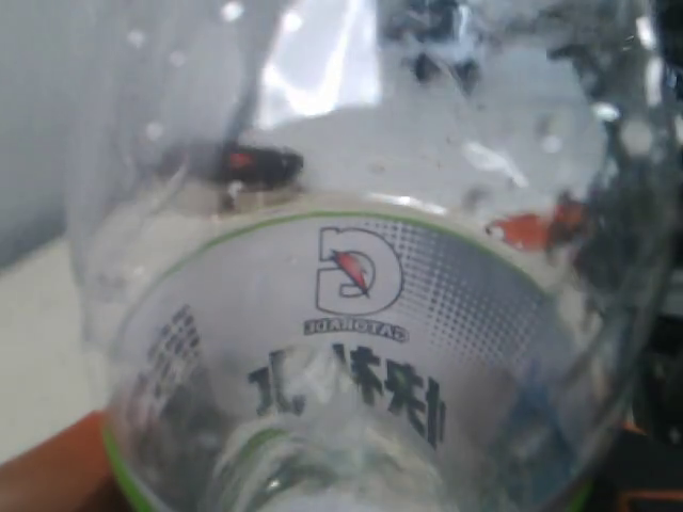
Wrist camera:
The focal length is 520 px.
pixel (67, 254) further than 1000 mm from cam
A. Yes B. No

B. No

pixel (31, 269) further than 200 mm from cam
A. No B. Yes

B. Yes

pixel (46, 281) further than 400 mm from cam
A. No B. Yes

B. Yes

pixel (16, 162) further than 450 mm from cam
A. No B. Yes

B. Yes

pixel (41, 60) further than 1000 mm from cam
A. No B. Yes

A. No

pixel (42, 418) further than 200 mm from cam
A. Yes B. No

A. Yes

